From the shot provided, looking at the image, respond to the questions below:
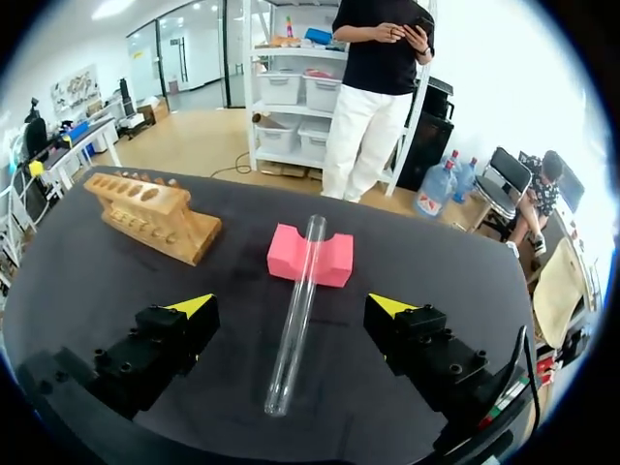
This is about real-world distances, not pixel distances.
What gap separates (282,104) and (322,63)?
401mm

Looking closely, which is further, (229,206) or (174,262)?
(229,206)

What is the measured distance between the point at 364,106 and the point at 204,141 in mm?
1952

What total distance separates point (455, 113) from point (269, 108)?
1.599m

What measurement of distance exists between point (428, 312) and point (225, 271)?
0.199 m

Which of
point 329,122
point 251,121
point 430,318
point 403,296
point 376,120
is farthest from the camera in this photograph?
point 329,122

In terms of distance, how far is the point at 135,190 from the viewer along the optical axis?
0.176 metres

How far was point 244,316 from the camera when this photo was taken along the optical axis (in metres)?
0.181

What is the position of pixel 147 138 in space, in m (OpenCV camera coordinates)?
(-2.302, -1.349, 2.315)

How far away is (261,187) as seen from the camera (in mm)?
316

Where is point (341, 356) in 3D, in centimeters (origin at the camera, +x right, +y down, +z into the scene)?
(4.1, 12.1, 15.7)

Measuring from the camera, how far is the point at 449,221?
138.4 centimetres

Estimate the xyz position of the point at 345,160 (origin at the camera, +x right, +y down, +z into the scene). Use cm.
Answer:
(25.2, -34.4, 102.1)

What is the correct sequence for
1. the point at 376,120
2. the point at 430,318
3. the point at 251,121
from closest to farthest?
the point at 430,318 < the point at 376,120 < the point at 251,121

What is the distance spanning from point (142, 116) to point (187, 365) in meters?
4.105

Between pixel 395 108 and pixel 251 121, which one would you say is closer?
pixel 395 108

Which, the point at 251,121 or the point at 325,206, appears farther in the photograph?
the point at 251,121

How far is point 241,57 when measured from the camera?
234.9 cm

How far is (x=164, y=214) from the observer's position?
0.151 m

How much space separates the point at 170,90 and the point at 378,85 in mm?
4380

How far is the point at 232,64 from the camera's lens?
245.3 centimetres

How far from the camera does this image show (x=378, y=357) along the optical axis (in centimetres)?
15.5

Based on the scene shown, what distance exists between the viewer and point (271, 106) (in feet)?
3.998
